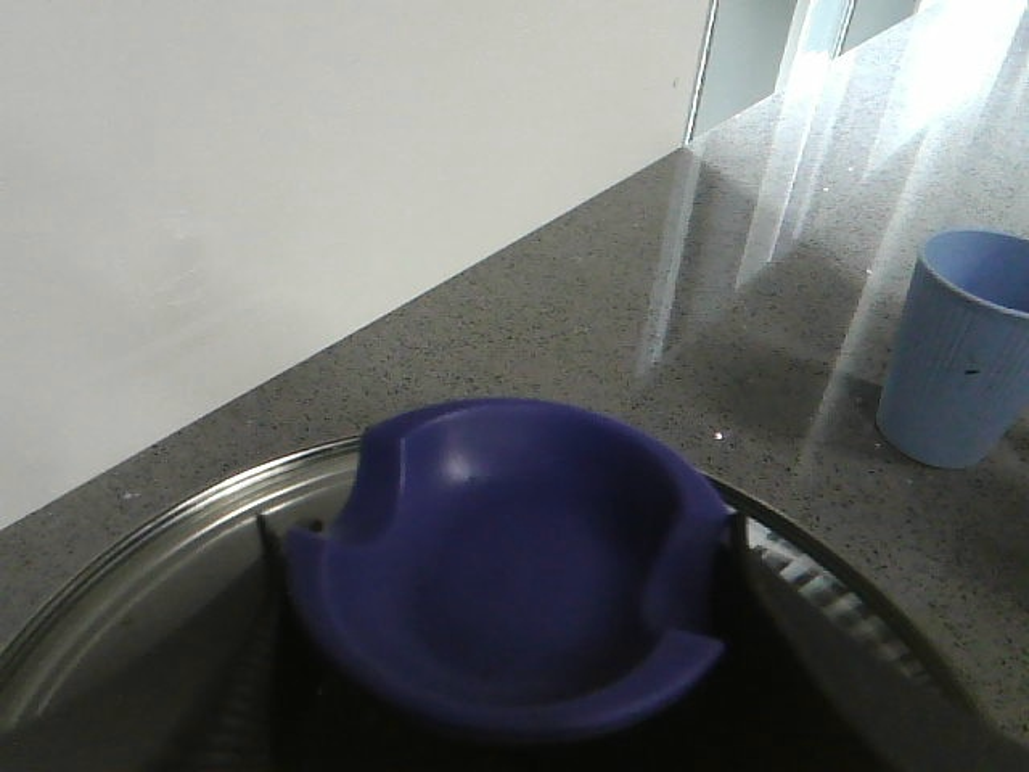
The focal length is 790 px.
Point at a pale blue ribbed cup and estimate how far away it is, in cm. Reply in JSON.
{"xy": [955, 393], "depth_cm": 37.7}
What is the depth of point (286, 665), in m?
0.09
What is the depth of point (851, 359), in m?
0.47
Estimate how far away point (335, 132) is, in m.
0.41
